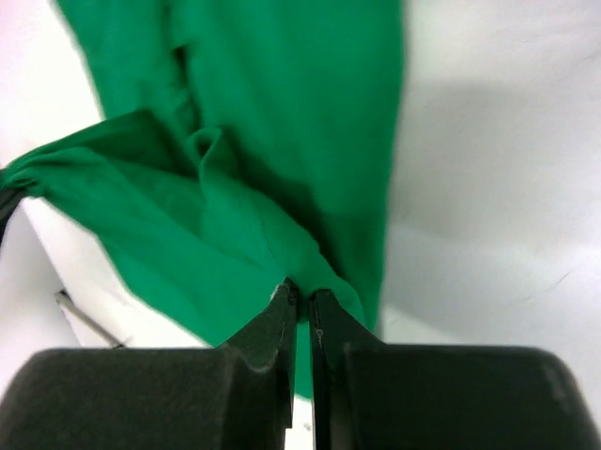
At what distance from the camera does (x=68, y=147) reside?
0.193 m

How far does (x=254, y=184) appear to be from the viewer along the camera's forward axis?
182 mm

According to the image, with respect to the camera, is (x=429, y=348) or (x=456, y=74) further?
(x=456, y=74)

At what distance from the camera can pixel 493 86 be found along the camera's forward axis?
111mm

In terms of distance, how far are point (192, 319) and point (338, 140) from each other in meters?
0.188

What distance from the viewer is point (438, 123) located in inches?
4.97

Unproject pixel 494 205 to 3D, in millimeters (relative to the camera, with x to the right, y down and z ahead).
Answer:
(66, -8, 128)

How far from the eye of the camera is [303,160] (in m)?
0.158

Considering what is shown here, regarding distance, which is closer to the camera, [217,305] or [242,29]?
[242,29]

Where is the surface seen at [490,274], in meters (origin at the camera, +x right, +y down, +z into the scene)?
(0.071, 0.018, 0.140)

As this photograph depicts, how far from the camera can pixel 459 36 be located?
111 millimetres

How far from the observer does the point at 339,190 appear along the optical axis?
15.5cm

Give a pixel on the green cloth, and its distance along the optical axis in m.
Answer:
(235,112), 0.169 m

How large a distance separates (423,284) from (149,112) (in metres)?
0.167

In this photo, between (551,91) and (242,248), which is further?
(242,248)

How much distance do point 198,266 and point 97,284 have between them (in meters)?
0.364

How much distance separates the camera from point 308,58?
13.6 cm

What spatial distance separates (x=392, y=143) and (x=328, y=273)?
0.055 m
